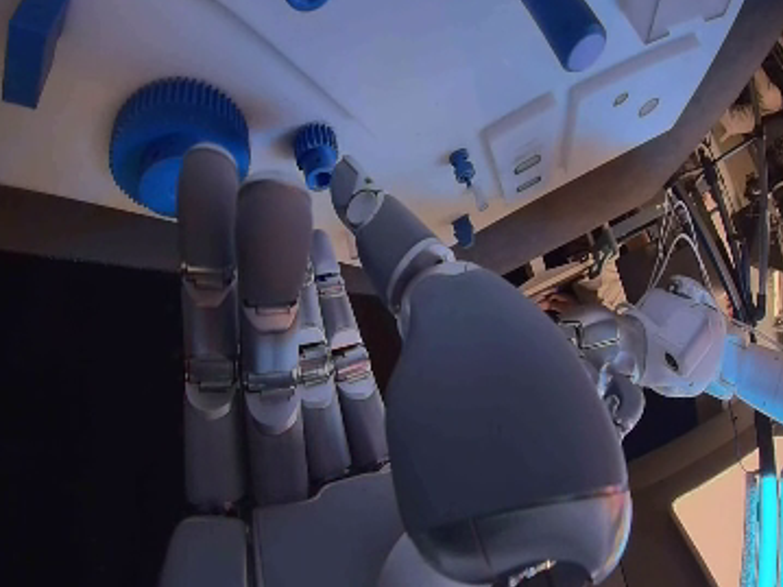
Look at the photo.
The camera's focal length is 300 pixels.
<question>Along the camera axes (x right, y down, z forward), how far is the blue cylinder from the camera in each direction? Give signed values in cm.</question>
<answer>(4.5, -6.9, 6.3)</answer>
